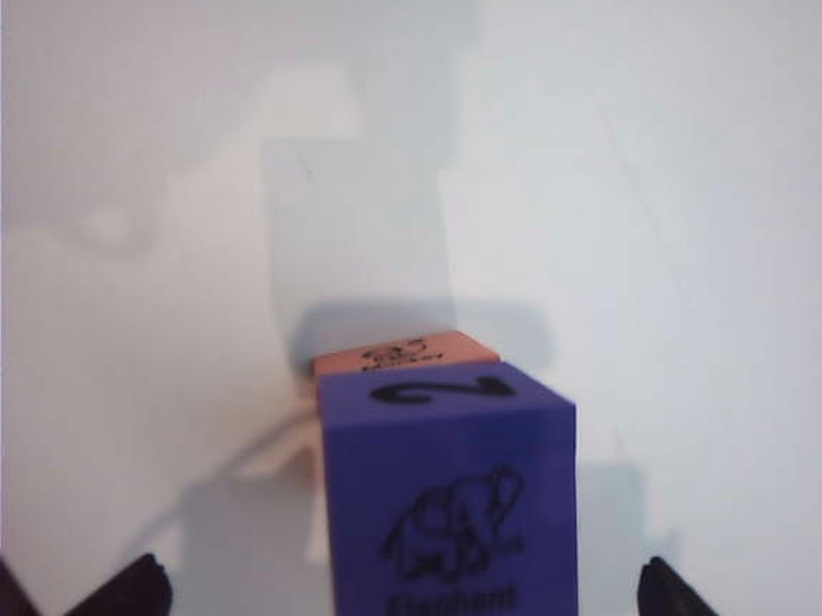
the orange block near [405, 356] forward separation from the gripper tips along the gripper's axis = 9.4 cm
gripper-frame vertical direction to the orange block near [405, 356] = down
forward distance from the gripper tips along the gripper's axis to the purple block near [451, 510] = 2.6 cm
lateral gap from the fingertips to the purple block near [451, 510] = right 0.6 cm
